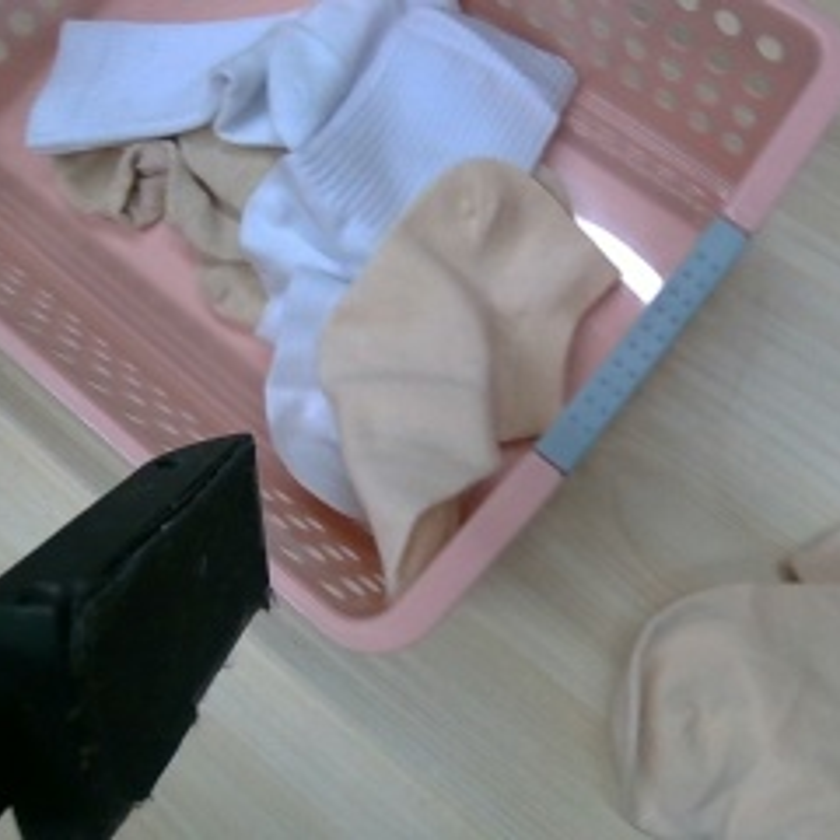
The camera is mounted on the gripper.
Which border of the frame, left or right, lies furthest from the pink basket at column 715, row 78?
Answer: left
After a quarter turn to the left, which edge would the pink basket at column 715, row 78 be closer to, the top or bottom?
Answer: top
